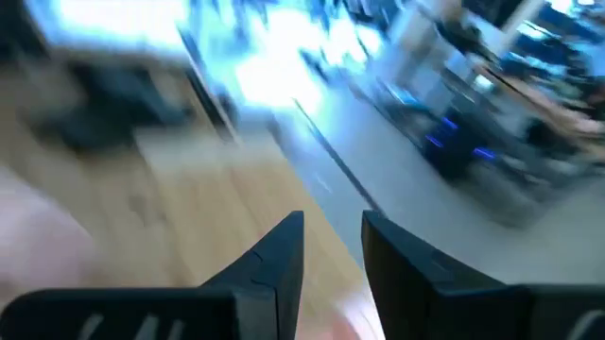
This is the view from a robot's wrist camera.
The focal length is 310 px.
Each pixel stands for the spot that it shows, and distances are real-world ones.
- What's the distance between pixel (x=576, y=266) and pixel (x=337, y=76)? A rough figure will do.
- 2.8 m
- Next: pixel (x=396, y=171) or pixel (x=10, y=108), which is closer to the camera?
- pixel (x=10, y=108)
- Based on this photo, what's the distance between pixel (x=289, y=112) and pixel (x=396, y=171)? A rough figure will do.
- 1.0 m
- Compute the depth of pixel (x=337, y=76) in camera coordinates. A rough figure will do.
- 3.6 m
